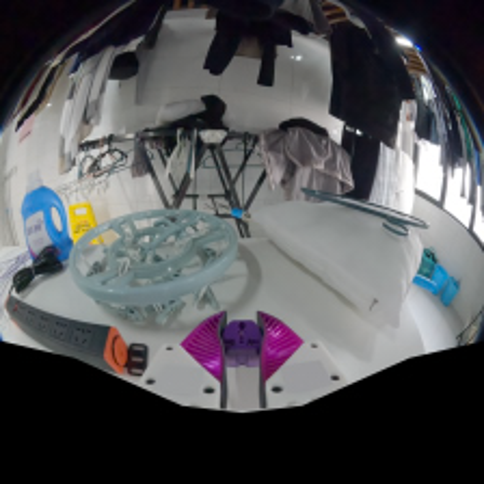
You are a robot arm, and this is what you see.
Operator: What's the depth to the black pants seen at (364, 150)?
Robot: The black pants seen at (364, 150) appear at a camera distance of 0.967 m.
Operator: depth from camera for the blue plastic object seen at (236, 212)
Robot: Judging by eye, the blue plastic object seen at (236, 212) is 0.632 m from the camera.
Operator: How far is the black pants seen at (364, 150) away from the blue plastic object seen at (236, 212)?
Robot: Between the black pants seen at (364, 150) and the blue plastic object seen at (236, 212), the distance is 1.048 m.
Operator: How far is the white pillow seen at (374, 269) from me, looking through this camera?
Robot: The z-distance from the camera to the white pillow seen at (374, 269) is 0.219 m.
